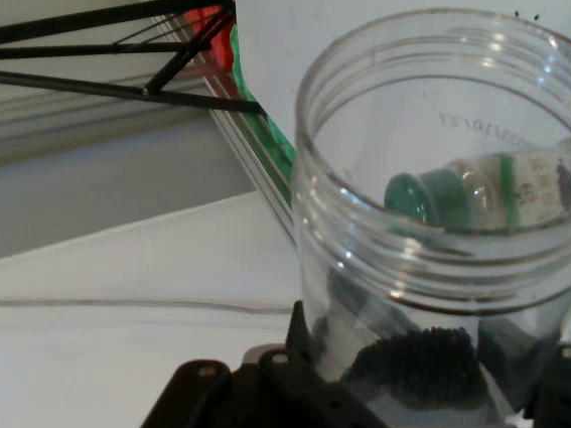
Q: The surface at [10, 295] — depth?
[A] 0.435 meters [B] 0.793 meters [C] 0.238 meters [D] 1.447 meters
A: B
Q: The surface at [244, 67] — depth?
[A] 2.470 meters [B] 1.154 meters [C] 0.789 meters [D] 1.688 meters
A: C
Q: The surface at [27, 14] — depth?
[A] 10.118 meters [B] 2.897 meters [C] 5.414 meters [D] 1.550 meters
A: D
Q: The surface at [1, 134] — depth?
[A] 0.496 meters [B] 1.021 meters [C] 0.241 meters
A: B
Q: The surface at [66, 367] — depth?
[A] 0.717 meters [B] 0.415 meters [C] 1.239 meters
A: A
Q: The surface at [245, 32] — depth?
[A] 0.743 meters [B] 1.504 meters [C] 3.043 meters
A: A
